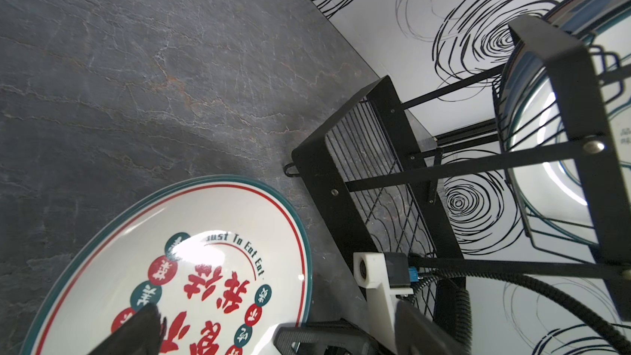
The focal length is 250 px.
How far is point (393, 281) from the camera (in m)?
0.244
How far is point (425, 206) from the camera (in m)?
0.530
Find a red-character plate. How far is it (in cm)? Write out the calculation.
Pixel: (205, 251)
Edge pixels: (56, 283), (310, 283)
Size in pixels = 310 - 56 = 254 px
Actual size ≈ 19.6 cm
Depth = focal length * actual size / size in pixels = 250 * 19.6 / 254 = 19.3 cm
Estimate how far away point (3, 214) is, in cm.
14.4
